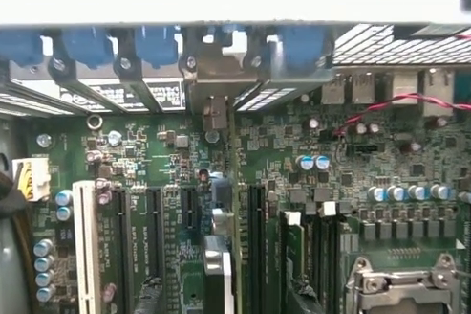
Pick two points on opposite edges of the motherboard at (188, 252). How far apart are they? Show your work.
Actual span ≈ 27.2 cm
Endpoints: (36, 275), (469, 211)
Apparent span = sqrt((469 - 36)^2 + (275 - 211)^2) = 438 px
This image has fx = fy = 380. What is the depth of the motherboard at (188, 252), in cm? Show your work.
Distance from the camera = focal length * actual span / apparent span = 380 * 27.2 / 438 = 23.6 cm
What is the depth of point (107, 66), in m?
0.118
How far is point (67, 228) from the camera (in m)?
0.227
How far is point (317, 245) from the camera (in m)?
0.231
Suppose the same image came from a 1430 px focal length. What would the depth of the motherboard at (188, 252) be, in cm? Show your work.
Distance from the camera = focal length * actual span / apparent span = 1430 * 27.2 / 438 = 88.8 cm
